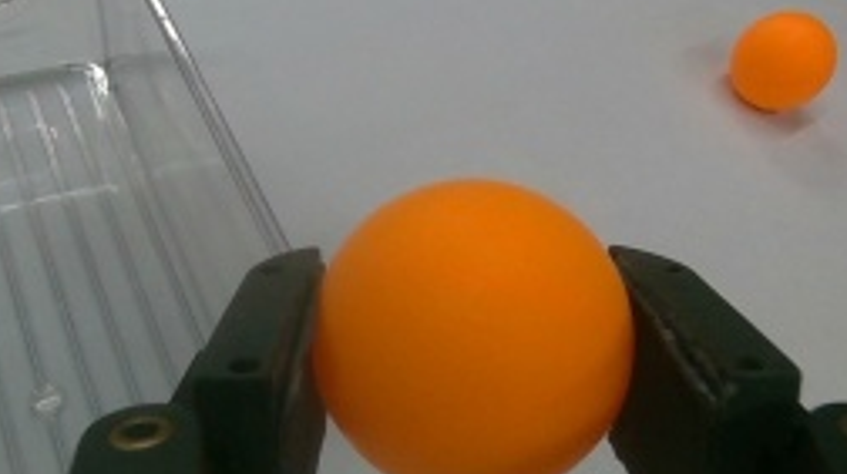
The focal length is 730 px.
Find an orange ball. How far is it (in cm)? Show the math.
Location: (788, 52)
Opposite edges: (783, 15), (783, 109)
Size in the image = 109 - 15 = 94 px
True size ≈ 3.7 cm
Depth = focal length * true size / size in the image = 730 * 3.7 / 94 = 28.7 cm
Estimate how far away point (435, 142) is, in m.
0.260
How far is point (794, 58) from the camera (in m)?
0.285
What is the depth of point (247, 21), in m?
0.279
